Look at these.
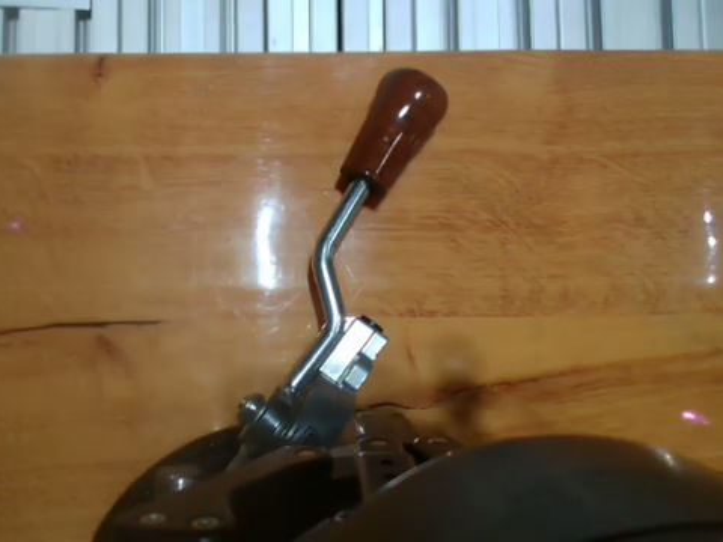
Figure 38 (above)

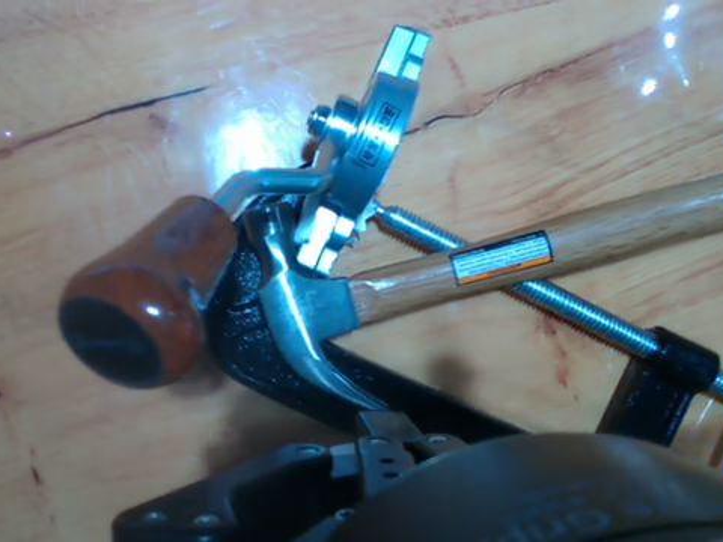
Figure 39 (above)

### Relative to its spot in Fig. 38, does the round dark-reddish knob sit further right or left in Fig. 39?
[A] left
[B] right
[A]

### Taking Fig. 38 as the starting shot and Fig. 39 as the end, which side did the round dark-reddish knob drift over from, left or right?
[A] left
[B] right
[B]

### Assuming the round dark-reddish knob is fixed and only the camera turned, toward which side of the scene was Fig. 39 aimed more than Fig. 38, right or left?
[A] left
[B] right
[B]

